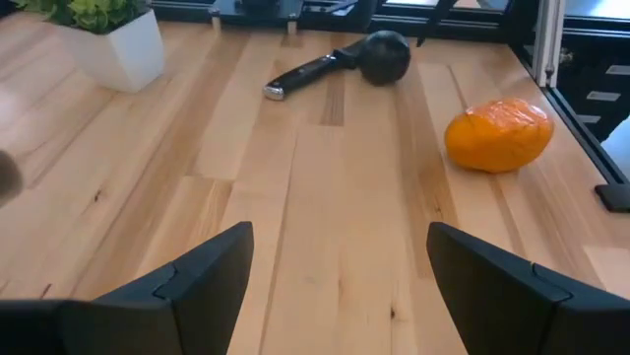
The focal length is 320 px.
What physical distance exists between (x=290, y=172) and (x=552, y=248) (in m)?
0.207

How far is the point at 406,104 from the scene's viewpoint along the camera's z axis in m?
0.346

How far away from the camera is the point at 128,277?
0.205m

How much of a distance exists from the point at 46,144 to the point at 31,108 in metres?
0.068

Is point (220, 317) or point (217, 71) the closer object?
point (220, 317)

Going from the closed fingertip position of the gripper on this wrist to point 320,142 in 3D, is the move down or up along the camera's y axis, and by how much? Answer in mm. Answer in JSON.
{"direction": "up", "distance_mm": 55}

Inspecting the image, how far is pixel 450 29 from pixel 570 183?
0.917 ft

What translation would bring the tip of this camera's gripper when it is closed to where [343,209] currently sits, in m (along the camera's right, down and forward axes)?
(0.010, 0.003, 0.138)

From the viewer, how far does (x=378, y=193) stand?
0.259 m

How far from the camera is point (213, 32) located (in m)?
0.447

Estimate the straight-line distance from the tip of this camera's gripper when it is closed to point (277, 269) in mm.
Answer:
117

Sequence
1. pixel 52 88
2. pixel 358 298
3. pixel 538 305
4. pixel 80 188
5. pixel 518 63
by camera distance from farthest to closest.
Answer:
1. pixel 518 63
2. pixel 52 88
3. pixel 80 188
4. pixel 358 298
5. pixel 538 305

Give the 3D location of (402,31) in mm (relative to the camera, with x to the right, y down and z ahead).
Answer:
(121, -213, 452)

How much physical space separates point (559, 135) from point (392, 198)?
202 millimetres

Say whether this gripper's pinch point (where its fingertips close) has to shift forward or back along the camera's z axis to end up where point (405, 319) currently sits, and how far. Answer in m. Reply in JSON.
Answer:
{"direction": "forward", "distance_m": 0.084}

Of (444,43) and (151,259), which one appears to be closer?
(151,259)

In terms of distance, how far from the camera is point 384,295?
20.3cm

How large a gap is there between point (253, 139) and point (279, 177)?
0.054 meters

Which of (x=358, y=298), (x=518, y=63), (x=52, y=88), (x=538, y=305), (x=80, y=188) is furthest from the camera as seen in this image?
(x=518, y=63)

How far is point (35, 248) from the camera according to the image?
0.217 metres

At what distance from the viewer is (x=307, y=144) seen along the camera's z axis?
0.296 metres

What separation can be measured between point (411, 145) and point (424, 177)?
0.041 m

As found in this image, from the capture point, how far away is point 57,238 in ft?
0.729

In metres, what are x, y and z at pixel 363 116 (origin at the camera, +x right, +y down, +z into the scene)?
(0.048, -0.065, 0.327)

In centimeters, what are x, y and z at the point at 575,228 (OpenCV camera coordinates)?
(19.8, 3.6, 24.2)

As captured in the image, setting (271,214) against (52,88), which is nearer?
(271,214)

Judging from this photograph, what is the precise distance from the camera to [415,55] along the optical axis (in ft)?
1.378
